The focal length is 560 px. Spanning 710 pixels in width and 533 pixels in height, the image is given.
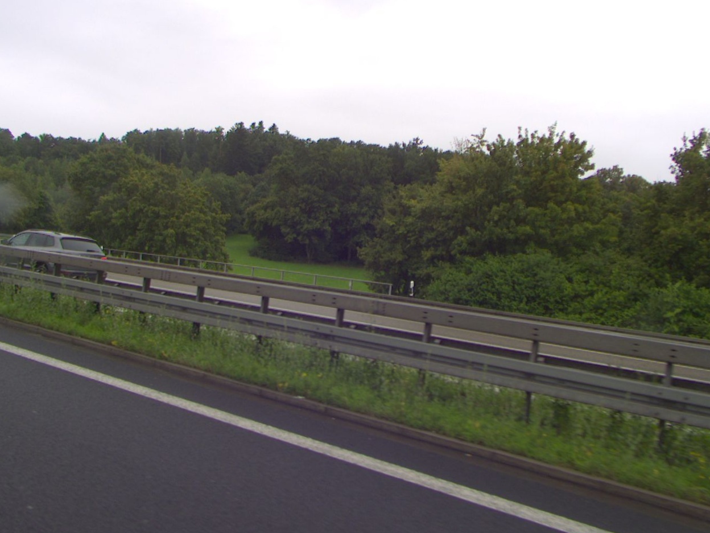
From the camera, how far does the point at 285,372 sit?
23.4 feet

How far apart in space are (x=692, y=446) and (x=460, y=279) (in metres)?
19.6

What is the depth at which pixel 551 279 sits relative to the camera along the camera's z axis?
23114 millimetres

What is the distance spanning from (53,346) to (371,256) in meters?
23.5

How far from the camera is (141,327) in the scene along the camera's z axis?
8797mm

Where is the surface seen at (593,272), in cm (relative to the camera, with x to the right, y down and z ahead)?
(984, 26, 2361)

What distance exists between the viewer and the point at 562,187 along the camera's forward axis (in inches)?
989

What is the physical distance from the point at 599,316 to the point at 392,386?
1727cm

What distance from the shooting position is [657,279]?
22351 mm

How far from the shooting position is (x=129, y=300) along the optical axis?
945cm

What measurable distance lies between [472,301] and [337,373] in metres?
17.9

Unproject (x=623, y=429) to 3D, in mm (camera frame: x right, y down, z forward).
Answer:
(2866, 1681, 6060)

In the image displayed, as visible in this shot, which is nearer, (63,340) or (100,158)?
(63,340)

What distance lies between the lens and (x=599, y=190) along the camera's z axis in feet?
81.3

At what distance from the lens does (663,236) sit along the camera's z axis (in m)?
22.5

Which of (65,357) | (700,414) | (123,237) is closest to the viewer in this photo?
(700,414)

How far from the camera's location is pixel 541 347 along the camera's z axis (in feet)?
21.4

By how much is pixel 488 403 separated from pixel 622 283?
17895 mm

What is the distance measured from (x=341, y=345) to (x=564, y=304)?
17.7m

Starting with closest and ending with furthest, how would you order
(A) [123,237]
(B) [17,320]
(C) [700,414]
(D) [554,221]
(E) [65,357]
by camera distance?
1. (C) [700,414]
2. (E) [65,357]
3. (B) [17,320]
4. (D) [554,221]
5. (A) [123,237]

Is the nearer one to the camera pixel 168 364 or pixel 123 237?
pixel 168 364

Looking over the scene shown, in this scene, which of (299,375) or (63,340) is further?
(63,340)

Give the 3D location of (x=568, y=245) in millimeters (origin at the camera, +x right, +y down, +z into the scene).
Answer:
(9615, -920, 25799)
